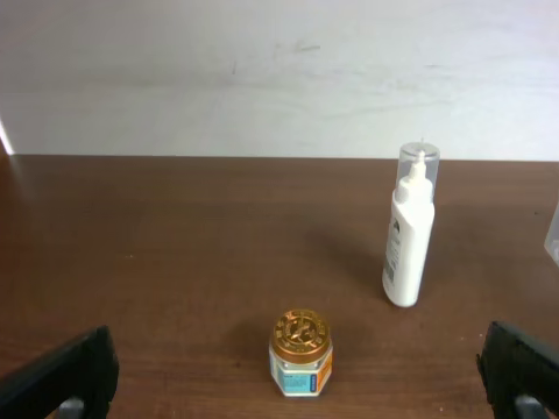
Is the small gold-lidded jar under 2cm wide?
no
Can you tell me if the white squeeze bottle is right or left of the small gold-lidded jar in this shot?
right
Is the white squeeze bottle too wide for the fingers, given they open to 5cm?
no
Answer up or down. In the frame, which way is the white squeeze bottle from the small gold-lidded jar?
up
